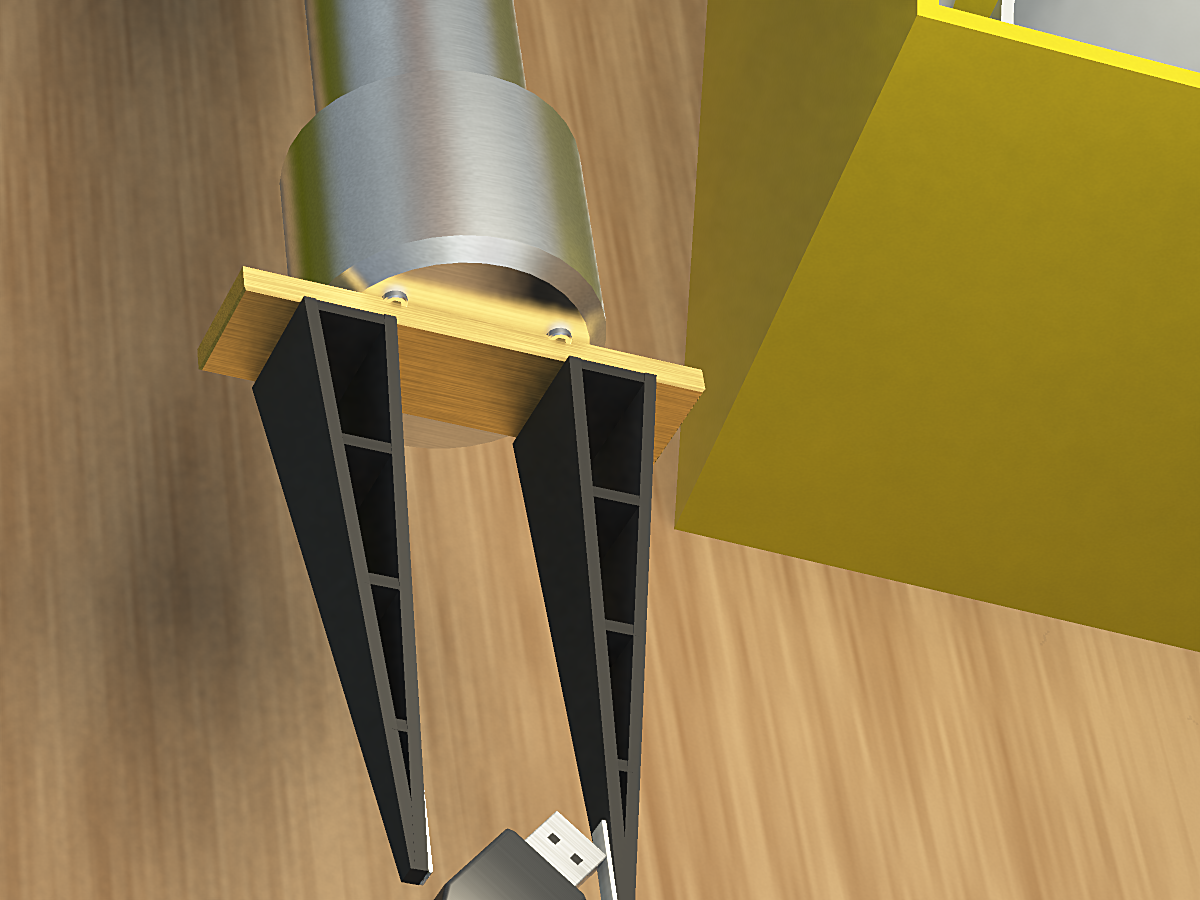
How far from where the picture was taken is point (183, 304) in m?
0.94

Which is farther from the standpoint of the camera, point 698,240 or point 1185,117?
point 698,240

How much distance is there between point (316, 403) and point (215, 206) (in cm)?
23.9

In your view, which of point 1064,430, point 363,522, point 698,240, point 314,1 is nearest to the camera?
point 363,522

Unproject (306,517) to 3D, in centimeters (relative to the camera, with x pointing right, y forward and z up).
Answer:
(-5.3, 72.7, -1.2)

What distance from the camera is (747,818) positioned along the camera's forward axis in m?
0.89

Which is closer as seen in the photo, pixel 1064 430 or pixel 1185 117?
pixel 1185 117

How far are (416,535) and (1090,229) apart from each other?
17.1 cm

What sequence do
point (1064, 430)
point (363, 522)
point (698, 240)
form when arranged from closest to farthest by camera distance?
point (363, 522) < point (1064, 430) < point (698, 240)

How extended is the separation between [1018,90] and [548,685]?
174mm

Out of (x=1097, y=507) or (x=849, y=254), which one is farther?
(x=1097, y=507)

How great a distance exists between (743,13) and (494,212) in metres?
0.26

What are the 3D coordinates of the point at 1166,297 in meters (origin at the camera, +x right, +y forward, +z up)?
(0.123, 0.866, 0.033)

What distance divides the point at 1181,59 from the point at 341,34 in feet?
0.86

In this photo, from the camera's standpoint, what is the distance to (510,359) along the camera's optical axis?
75.7 cm

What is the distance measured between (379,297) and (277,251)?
0.21m

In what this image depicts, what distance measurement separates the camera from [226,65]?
989mm

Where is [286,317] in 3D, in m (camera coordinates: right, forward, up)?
(-0.058, 0.741, 0.025)

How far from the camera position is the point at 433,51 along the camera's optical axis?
0.79 metres

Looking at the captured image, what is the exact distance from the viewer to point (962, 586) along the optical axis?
942 mm

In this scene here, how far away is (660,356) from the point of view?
38.09 inches

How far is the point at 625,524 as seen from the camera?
0.75 meters

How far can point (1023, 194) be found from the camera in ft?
2.77
